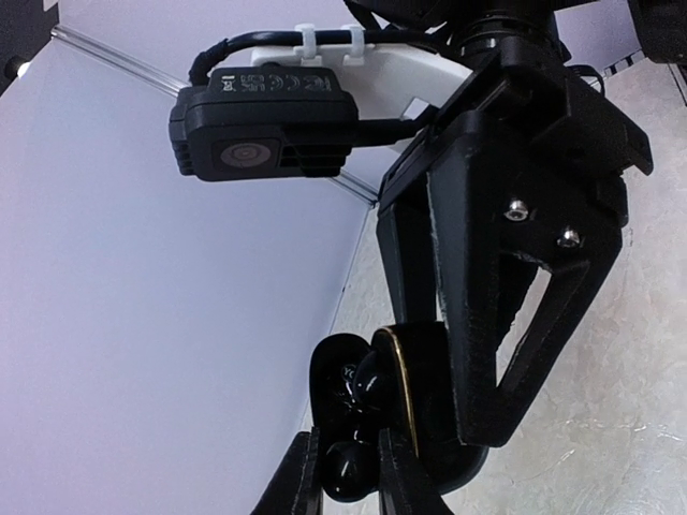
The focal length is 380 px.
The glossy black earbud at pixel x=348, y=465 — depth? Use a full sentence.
The photo places the glossy black earbud at pixel x=348, y=465 at a depth of 0.086 m.
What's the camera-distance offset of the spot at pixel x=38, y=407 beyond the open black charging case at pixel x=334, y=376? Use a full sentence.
Measured from the camera, the spot at pixel x=38, y=407 sits behind the open black charging case at pixel x=334, y=376 by 0.388 m.
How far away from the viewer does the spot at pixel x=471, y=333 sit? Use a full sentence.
The scene depth at the spot at pixel x=471, y=333 is 0.090 m.
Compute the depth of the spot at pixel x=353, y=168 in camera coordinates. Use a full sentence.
Seen from the camera, the spot at pixel x=353, y=168 lies at a depth of 0.886 m.
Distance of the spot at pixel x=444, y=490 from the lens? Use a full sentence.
The scene depth at the spot at pixel x=444, y=490 is 0.092 m.
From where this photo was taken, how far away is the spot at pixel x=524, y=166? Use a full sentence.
The distance between the lens and the spot at pixel x=524, y=166 is 0.093 m.
